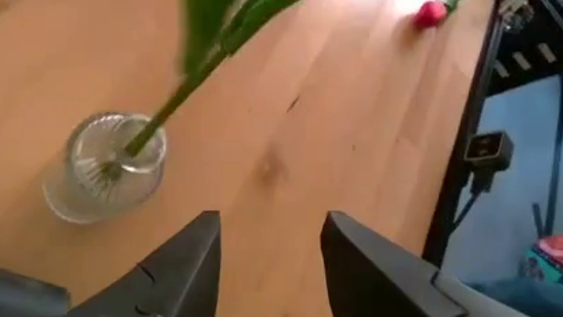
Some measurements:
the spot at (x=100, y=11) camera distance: 0.347 m.
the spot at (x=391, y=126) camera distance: 0.558 m.
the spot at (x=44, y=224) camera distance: 0.288 m.
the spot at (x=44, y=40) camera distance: 0.313 m.
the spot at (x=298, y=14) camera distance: 0.496 m.
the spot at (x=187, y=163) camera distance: 0.371 m.
